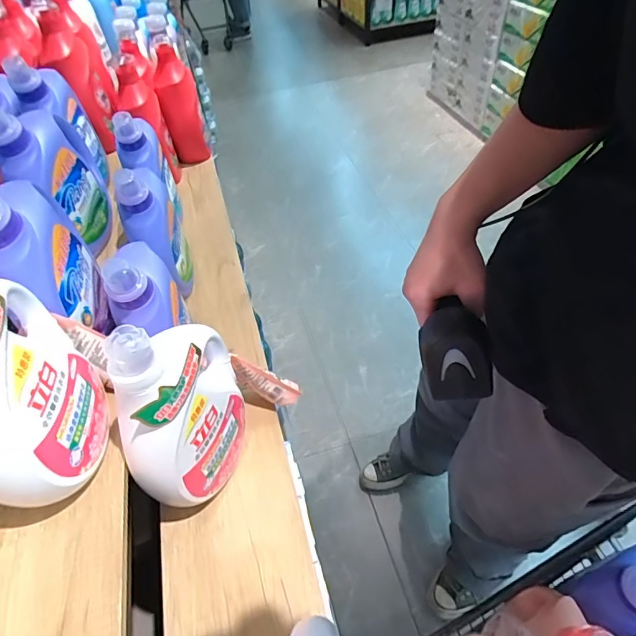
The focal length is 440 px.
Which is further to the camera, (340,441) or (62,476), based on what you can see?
(340,441)

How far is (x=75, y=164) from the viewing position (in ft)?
2.628

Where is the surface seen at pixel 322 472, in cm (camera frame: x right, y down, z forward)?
(1.5, 51.6, 148.8)

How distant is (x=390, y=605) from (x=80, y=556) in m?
0.991

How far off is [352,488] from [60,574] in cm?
106.3

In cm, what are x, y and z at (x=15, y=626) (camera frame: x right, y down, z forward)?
(-32.0, 32.6, 47.4)

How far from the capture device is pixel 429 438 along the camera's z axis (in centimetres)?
117.4

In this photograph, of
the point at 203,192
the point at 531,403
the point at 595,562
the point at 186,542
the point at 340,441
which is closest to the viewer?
the point at 531,403

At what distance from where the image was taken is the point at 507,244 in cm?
65.5

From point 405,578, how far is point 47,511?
105.8cm

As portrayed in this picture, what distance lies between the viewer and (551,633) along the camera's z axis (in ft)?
1.957

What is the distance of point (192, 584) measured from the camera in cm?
60.3

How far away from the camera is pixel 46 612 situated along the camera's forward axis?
477mm

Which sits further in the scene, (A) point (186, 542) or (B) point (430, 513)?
(B) point (430, 513)

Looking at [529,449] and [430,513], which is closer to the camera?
[529,449]

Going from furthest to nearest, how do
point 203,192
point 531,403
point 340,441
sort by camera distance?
1. point 340,441
2. point 203,192
3. point 531,403

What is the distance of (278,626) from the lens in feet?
1.841

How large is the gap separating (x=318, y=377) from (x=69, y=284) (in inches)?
48.72

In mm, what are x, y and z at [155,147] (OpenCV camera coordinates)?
(-393, -411, 1046)

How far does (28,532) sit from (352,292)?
67.54 inches

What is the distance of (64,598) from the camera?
48.4 centimetres

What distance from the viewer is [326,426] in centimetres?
161.6

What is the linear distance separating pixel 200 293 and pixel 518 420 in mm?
697
